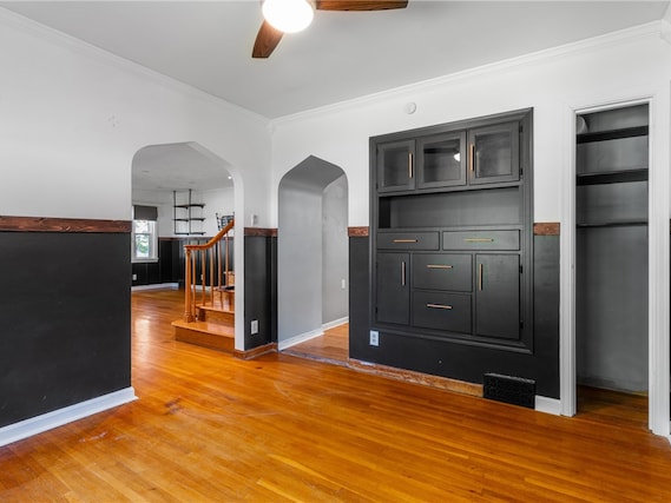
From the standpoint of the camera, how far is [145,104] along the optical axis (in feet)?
9.69

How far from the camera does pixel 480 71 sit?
9.26 ft

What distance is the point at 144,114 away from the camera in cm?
295

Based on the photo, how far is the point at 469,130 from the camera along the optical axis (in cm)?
290

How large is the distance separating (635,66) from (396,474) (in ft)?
9.72

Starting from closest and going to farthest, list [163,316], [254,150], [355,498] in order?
1. [355,498]
2. [254,150]
3. [163,316]

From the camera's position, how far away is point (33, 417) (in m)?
2.39

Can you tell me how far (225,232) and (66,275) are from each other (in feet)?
6.48

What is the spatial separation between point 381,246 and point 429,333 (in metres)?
0.91

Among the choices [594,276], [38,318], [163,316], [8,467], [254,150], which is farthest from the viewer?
[163,316]

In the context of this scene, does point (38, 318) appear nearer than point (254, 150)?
Yes

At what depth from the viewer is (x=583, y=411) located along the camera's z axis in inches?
100

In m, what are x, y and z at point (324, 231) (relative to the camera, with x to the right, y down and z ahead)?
(-0.14, -0.29, 5.08)

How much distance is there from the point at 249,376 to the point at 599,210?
3.43m

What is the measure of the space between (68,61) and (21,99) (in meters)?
0.43

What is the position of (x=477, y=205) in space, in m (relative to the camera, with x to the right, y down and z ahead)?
(1.25, -0.40, 3.07)

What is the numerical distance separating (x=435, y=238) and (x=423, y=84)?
1367 millimetres

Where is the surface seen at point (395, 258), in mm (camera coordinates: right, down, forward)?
(564, 66, 3281)

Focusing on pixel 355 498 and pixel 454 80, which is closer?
pixel 355 498

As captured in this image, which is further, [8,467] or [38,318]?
[38,318]

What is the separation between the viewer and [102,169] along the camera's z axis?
271 centimetres

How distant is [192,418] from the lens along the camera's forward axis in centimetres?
254

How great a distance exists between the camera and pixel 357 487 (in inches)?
70.7
